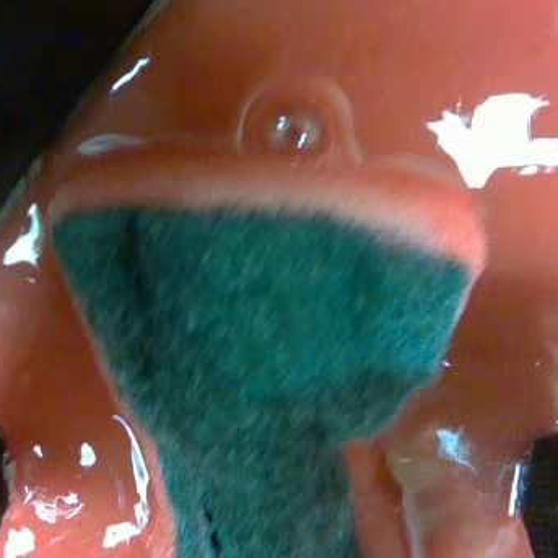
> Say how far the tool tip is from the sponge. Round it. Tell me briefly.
Roughly 3cm.
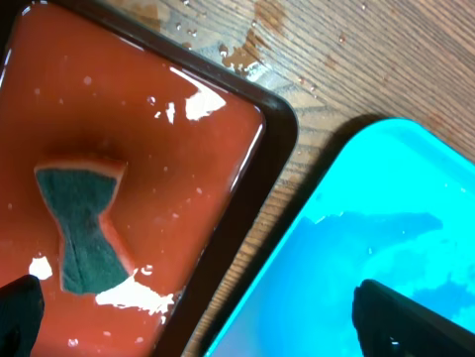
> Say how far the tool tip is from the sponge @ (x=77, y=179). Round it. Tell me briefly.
Roughly 13cm.
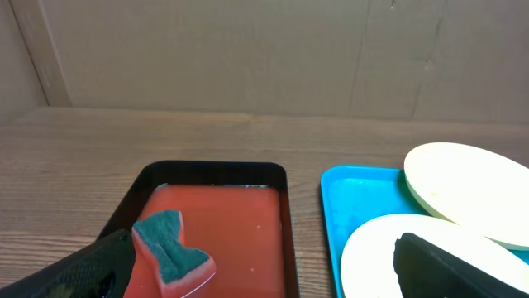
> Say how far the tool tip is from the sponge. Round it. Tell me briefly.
Roughly 18cm.
